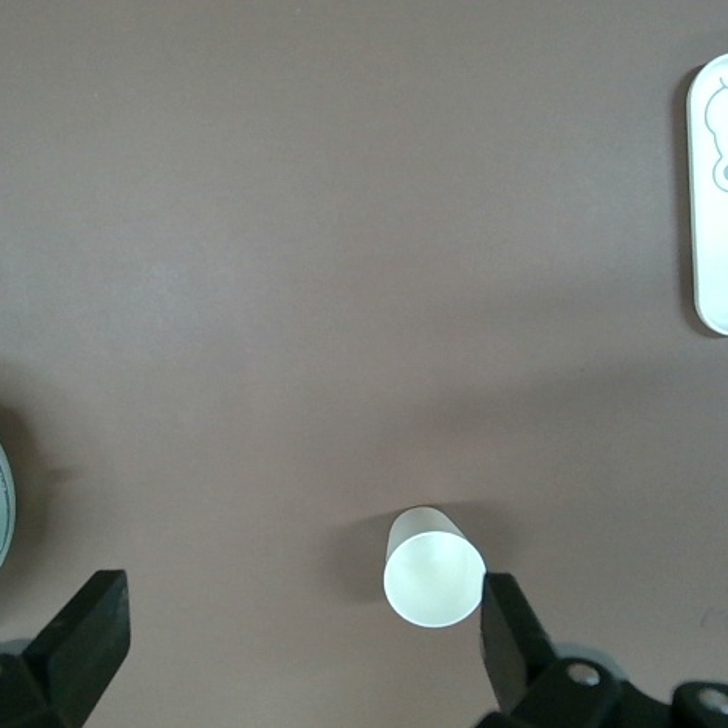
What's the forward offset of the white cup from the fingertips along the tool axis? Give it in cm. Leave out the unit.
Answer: 27.8
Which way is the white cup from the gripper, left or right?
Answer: right
